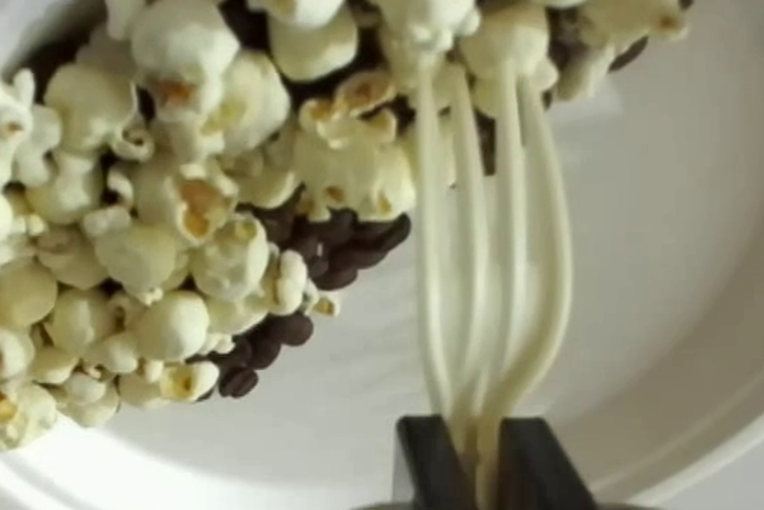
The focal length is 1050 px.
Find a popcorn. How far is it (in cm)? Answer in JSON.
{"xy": [142, 259], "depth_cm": 18.0}
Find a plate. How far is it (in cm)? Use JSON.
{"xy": [739, 317], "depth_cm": 24.3}
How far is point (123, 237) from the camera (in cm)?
17.9
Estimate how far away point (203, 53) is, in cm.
15.3
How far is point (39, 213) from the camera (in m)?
0.180
